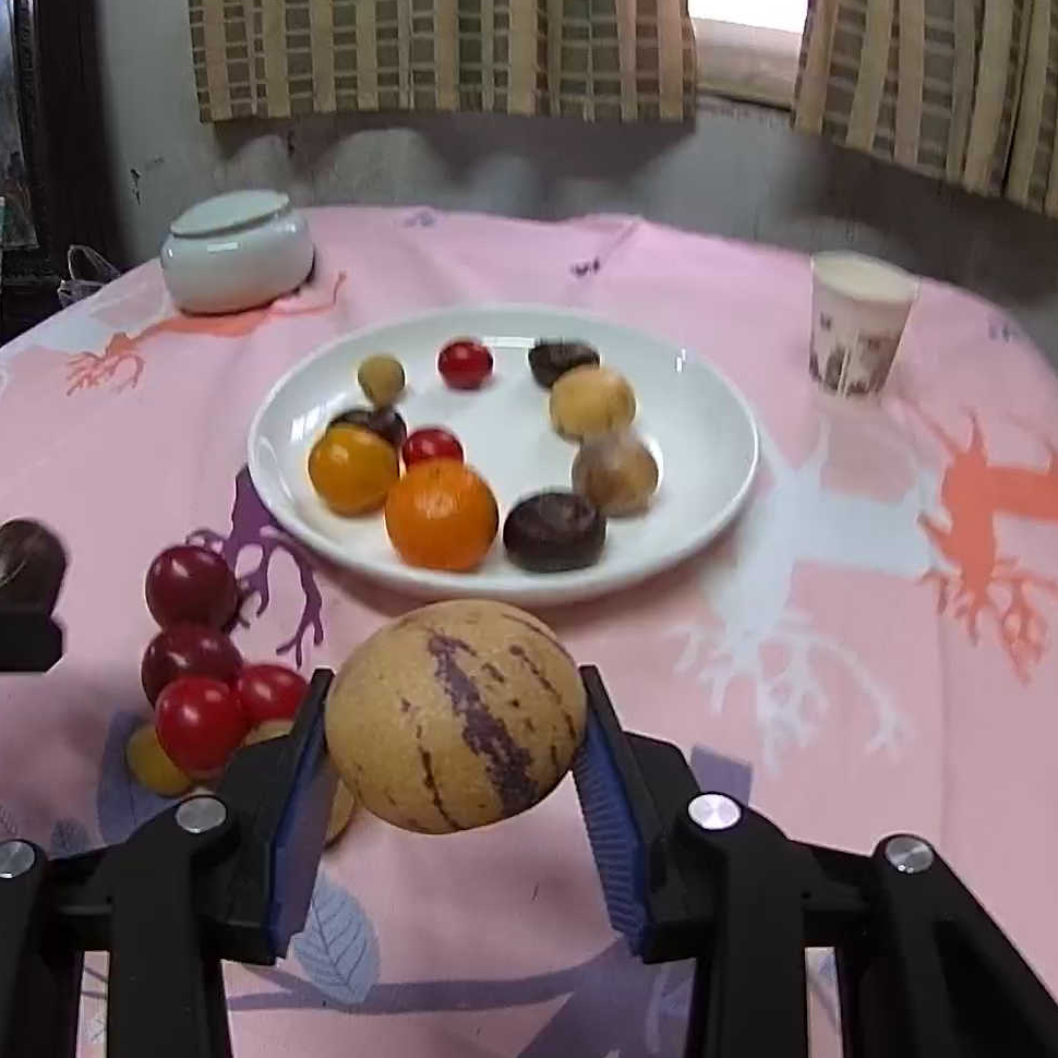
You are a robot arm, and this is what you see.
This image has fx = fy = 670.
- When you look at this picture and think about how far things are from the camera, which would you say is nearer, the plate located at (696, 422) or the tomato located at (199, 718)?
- the tomato
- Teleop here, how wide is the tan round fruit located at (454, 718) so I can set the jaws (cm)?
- around 3.8 cm
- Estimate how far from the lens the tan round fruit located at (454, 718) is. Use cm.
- around 8.7 cm
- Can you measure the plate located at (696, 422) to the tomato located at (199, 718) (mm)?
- around 282 mm
